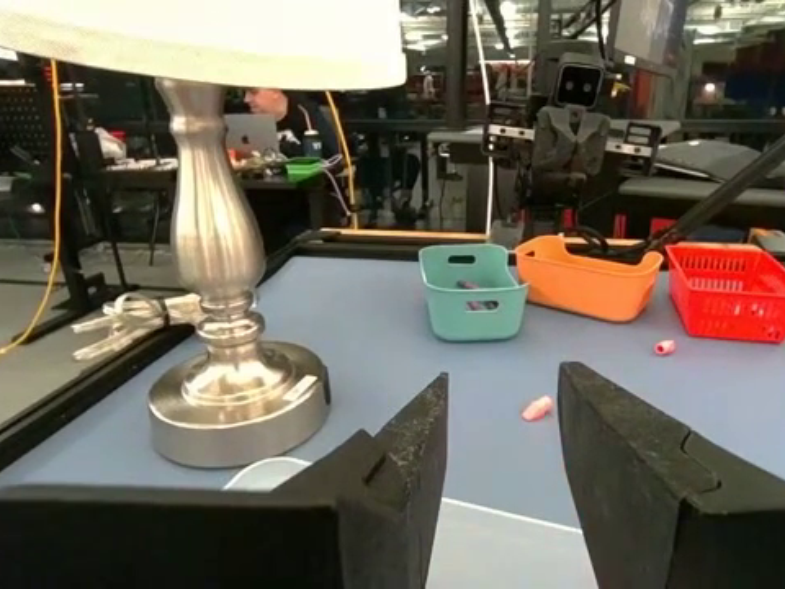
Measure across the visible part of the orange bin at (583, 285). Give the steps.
Actual span ≈ 14.5 cm
Edge pixels: (517, 267), (651, 290)
Span in the image = √((651 - 517)² + (290 - 267)²) = 136 px
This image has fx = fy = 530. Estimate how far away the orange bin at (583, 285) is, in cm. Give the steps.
Distance from the camera = focal length × actual span / span in the image = 530 × 14.5 / 136 = 56.5 cm
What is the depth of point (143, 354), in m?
0.483
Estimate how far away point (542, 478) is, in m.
0.342
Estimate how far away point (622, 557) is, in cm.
7.5
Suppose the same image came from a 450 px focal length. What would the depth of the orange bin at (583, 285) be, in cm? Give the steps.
Distance from the camera = focal length × actual span / span in the image = 450 × 14.5 / 136 = 48.0 cm
